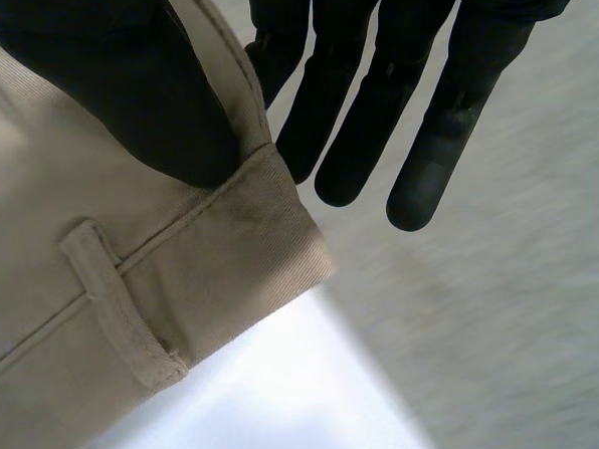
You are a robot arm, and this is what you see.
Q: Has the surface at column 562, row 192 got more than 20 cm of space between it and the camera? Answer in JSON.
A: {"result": true}
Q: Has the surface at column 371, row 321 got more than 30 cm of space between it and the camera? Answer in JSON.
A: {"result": true}
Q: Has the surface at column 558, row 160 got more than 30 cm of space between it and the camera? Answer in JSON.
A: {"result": true}
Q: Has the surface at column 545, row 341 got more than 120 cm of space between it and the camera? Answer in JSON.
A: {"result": false}
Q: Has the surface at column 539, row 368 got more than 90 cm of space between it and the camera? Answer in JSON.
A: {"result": false}
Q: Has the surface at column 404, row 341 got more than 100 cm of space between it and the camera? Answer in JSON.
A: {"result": false}
